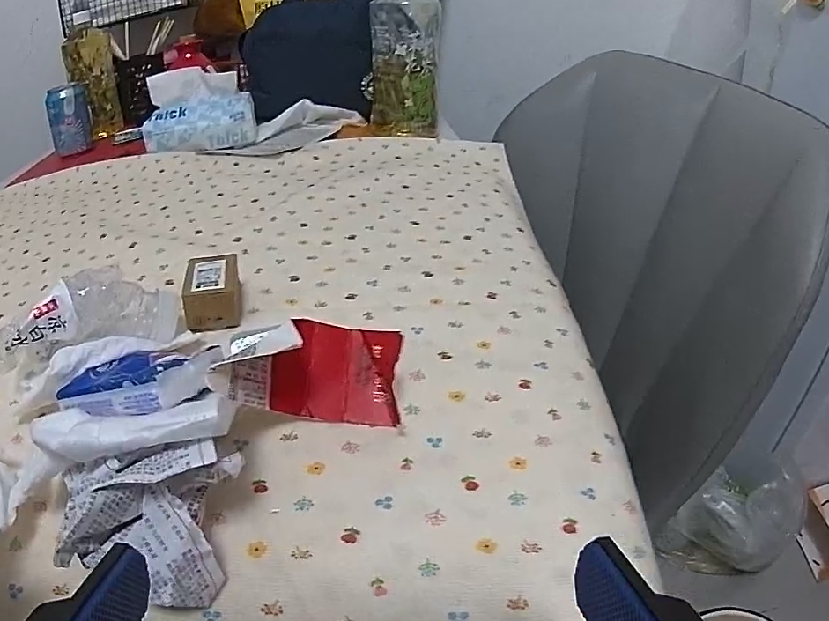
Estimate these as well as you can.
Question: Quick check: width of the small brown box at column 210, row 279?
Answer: 3.5cm

